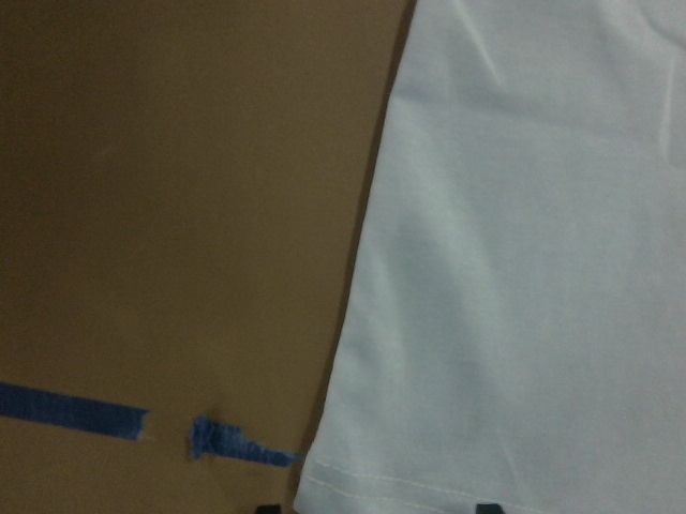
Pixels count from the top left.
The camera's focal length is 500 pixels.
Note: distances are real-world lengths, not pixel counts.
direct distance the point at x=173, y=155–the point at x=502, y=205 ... 101 millimeters
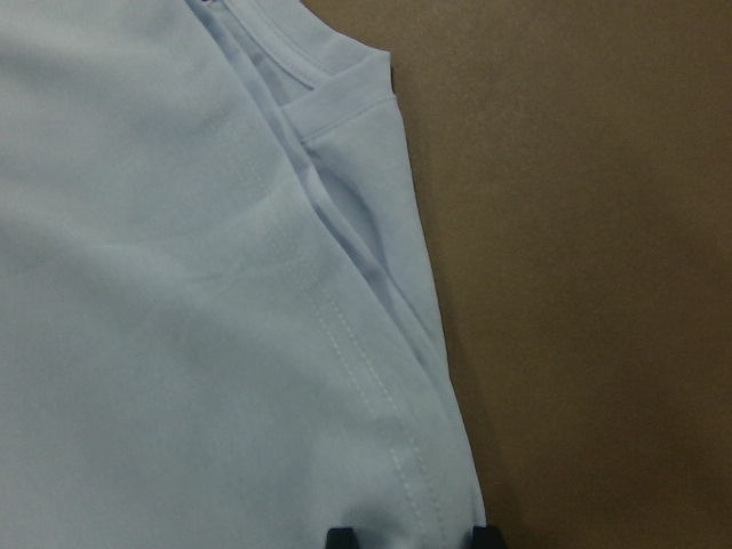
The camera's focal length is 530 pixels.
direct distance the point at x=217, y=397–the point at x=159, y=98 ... 124 millimeters
